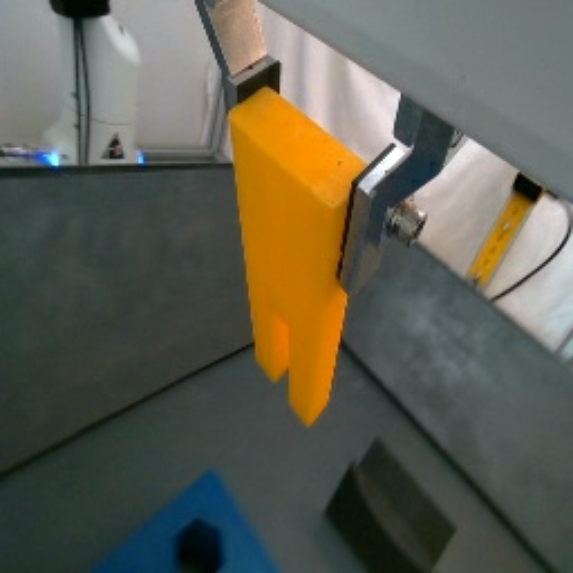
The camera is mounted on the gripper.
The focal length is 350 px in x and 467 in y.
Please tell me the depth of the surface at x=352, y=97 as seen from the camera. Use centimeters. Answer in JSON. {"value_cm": 82.1}
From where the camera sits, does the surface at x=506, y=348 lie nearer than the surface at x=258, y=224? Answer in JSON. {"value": false}
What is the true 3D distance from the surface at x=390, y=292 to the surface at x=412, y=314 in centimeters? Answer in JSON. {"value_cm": 4.9}
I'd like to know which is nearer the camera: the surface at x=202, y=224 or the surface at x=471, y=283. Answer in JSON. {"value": "surface at x=202, y=224"}
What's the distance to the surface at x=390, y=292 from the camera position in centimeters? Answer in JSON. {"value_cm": 63.9}
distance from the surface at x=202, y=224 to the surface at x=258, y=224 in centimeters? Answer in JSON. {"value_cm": 37.0}
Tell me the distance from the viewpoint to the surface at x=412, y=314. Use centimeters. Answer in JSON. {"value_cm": 61.6}
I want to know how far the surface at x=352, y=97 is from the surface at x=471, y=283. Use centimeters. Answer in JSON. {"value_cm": 41.5}
